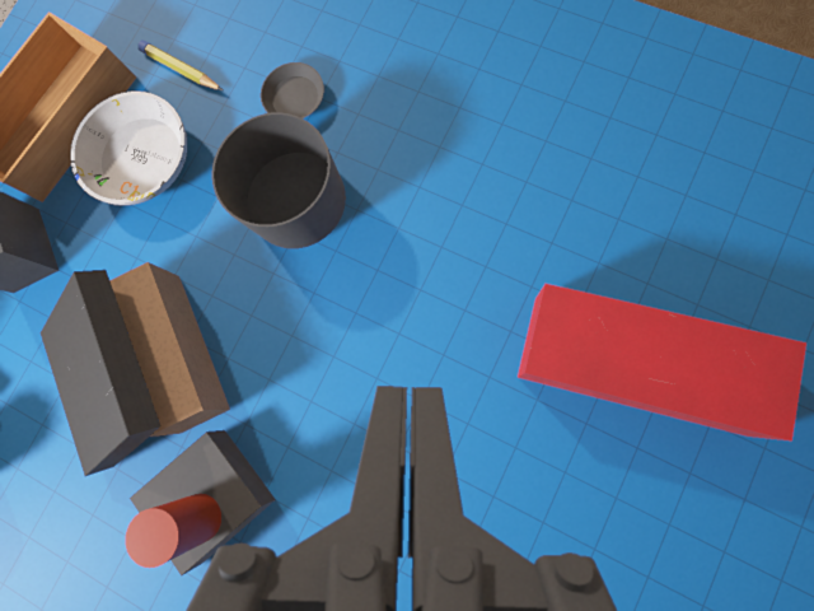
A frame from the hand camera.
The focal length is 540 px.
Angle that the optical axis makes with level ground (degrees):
78°
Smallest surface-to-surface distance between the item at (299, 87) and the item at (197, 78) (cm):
3.6 centimetres
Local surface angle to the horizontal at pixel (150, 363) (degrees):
0°
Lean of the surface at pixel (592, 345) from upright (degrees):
90°
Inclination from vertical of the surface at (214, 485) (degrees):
90°
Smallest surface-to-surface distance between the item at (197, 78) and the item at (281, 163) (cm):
7.8 centimetres
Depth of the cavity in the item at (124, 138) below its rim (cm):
1.9 centimetres
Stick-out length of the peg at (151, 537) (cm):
5.6 centimetres
